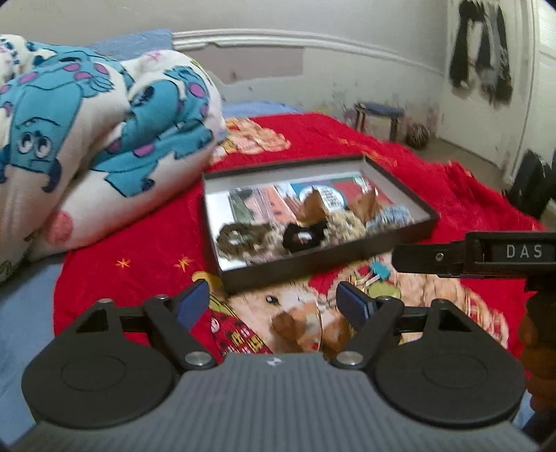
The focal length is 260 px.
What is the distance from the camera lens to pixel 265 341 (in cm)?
22.6

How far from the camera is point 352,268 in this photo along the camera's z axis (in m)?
0.30

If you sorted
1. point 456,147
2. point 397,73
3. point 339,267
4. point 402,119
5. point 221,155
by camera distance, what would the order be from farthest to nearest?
point 456,147 → point 402,119 → point 397,73 → point 221,155 → point 339,267

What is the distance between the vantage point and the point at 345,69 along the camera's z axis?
140.9 cm

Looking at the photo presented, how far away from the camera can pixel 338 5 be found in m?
1.13

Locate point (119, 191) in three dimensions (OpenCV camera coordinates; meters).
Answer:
(-0.227, -0.043, 0.329)

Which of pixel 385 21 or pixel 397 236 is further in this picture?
pixel 385 21

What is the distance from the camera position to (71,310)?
0.655 feet

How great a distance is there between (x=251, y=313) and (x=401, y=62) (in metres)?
2.23

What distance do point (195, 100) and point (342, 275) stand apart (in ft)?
1.18

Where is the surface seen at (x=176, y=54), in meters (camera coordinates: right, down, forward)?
(-0.208, -0.350, 0.435)

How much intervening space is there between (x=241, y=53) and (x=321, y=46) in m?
0.52

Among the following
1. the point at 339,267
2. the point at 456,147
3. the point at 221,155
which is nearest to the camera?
the point at 339,267

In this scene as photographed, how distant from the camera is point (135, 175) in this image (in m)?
0.34

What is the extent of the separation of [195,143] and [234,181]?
93 millimetres

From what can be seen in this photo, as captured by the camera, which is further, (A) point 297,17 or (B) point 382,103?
(B) point 382,103

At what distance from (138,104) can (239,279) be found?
0.32m

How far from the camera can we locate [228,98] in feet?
3.76

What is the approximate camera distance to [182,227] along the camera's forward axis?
0.36m

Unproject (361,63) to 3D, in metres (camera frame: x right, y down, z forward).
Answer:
(0.588, -1.065, 1.449)

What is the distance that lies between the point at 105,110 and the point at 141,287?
0.27m

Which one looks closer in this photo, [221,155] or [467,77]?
[221,155]

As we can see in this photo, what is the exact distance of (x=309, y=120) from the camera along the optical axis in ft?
2.57
